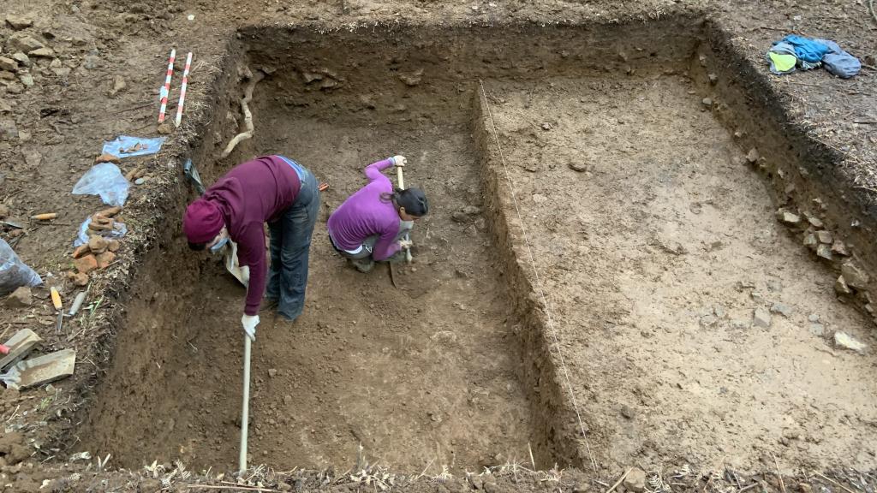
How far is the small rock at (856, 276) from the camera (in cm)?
350.6
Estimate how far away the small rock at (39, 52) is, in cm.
419.5
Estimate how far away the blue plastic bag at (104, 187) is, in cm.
335.5
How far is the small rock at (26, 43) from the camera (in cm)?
415.6
